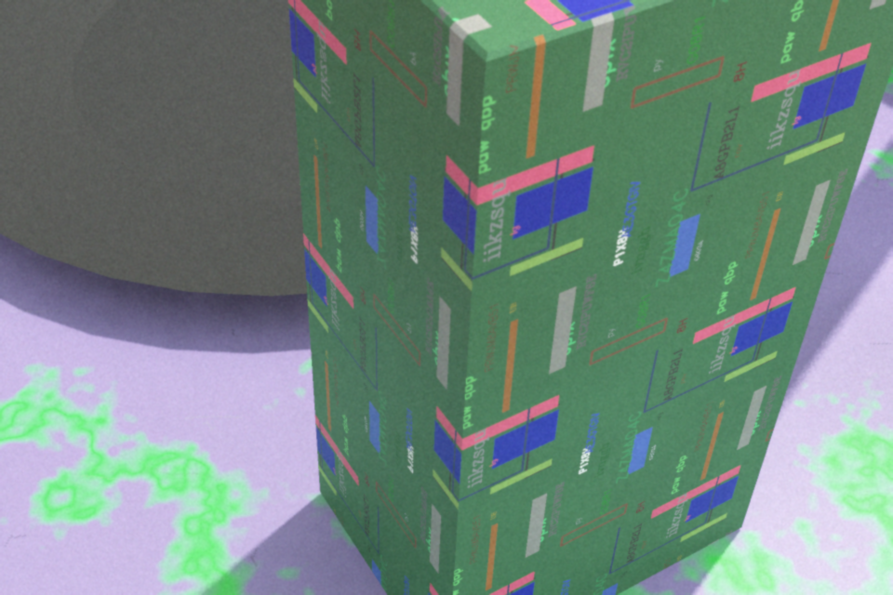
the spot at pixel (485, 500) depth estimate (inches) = 10.0
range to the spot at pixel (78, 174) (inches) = 16.2
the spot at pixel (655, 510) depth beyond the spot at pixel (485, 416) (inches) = 2.5
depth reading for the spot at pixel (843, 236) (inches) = 16.3
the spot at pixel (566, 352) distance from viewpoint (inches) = 9.2
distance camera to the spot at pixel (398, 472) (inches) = 10.8
